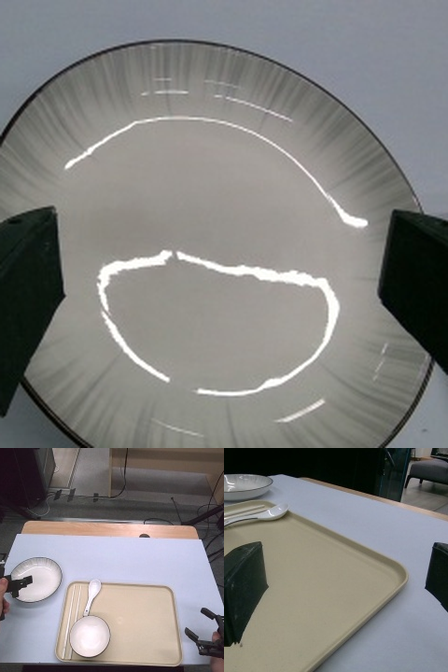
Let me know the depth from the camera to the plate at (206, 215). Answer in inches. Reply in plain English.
The depth is 7 inches.

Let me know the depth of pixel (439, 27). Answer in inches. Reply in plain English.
The depth is 13 inches.

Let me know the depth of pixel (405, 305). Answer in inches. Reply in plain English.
The depth is 4 inches.

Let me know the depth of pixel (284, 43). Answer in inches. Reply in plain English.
The depth is 10 inches.

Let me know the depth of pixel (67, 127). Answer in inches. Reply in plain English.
The depth is 6 inches.

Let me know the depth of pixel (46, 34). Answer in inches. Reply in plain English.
The depth is 8 inches.

